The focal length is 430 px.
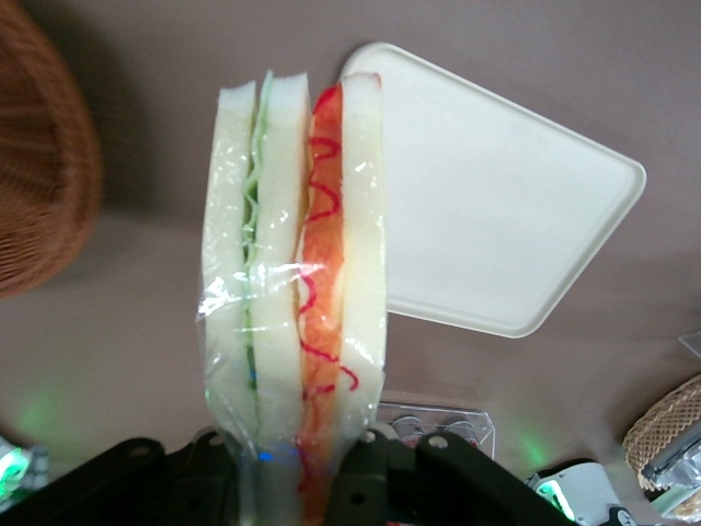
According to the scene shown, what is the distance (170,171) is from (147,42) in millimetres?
107

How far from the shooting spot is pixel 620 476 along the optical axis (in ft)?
3.005

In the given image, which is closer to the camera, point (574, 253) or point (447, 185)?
point (447, 185)

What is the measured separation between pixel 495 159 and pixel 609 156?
0.450 ft

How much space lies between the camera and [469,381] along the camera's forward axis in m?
0.643

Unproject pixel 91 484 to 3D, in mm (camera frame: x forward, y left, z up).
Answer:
(97, 60, -49)

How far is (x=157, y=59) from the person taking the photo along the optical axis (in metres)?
0.342

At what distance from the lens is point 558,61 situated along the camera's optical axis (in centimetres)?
40.1

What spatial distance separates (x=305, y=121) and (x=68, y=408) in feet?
1.897

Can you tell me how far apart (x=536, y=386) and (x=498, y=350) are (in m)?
0.128

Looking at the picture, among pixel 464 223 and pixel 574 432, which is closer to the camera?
pixel 464 223

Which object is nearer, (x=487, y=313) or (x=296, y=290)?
(x=296, y=290)

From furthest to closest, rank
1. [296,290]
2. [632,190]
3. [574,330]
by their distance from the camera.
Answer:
[574,330], [632,190], [296,290]

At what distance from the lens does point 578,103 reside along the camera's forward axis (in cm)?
42.8

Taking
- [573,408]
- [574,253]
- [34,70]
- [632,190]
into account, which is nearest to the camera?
[34,70]

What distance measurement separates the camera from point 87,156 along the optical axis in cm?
31.7

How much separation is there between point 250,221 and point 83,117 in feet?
0.919

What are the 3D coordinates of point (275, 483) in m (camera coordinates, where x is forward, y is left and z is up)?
(0.104, 0.019, -0.053)

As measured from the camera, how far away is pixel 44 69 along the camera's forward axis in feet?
0.927

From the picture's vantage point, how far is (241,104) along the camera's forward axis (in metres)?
0.117

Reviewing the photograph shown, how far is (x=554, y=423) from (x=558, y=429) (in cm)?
2.4

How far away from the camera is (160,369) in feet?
1.706

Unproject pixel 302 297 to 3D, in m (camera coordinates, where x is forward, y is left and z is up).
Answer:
(0.101, 0.012, -0.007)
